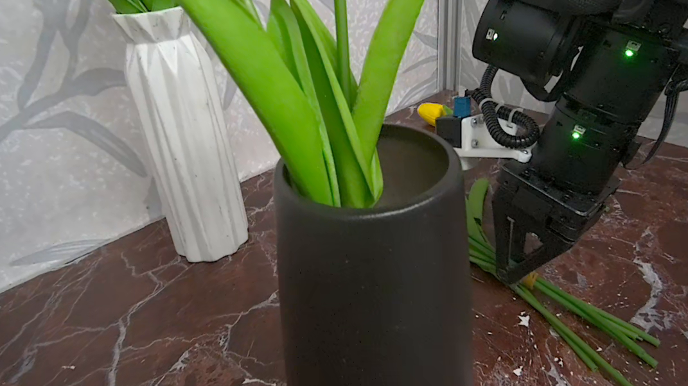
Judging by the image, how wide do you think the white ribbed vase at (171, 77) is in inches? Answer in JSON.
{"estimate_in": 2.9}
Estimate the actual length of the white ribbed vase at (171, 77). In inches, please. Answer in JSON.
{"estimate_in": 9.3}
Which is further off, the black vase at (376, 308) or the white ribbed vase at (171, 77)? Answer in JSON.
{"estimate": "white ribbed vase"}
